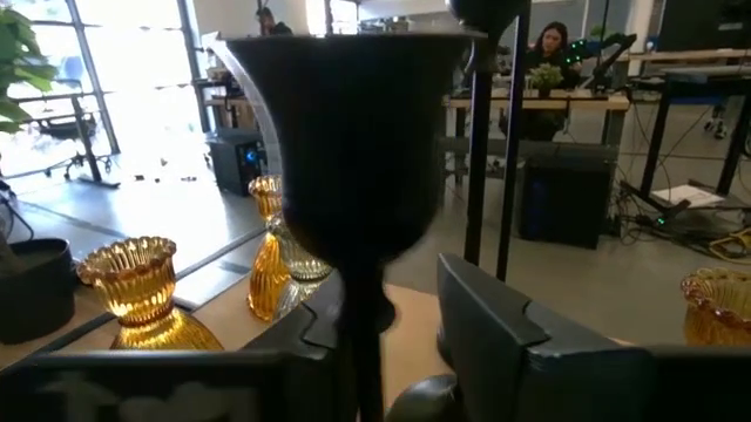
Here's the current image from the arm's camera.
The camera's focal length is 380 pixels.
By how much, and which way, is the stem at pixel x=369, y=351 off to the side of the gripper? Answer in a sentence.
Seen from the wrist camera, the stem at pixel x=369, y=351 is offset from the fingertips by 1.1 cm left.
